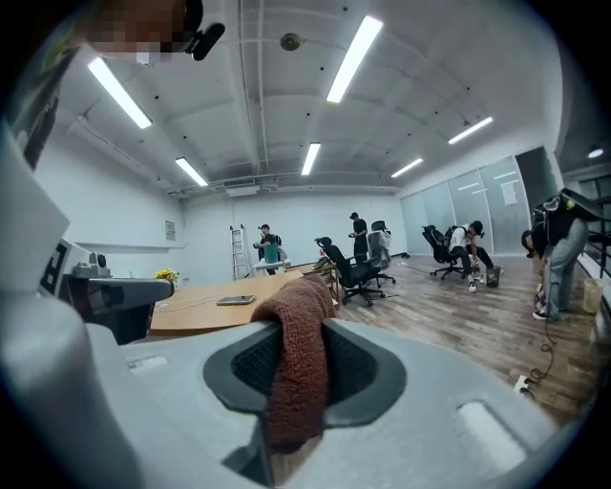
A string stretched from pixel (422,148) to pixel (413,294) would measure 4.87 m.
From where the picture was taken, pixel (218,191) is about 4.02 m away.
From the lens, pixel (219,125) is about 2.00 m away.
